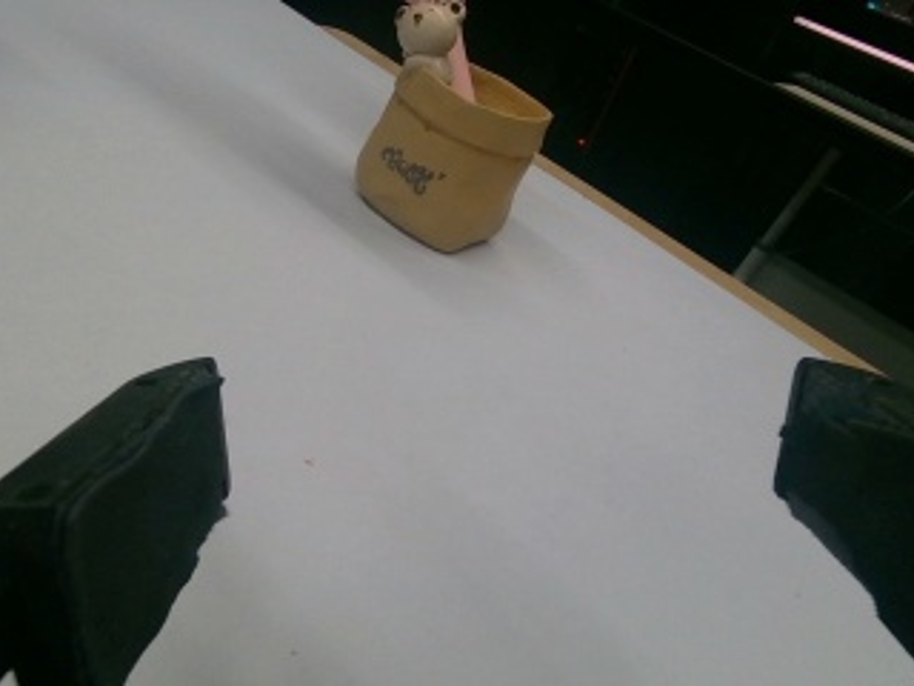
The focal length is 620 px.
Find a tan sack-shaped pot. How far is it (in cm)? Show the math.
Pixel: (449, 150)
Opposite edges: (381, 119), (516, 187)
Span in the image = √((516 - 381)² + (187 - 119)²) = 151 px
True span ≈ 7.6 cm
Depth = focal length · true span / span in the image = 620 · 7.6 / 151 = 31.2 cm
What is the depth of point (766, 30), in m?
1.359
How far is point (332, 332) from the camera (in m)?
0.241
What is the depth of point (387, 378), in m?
0.231
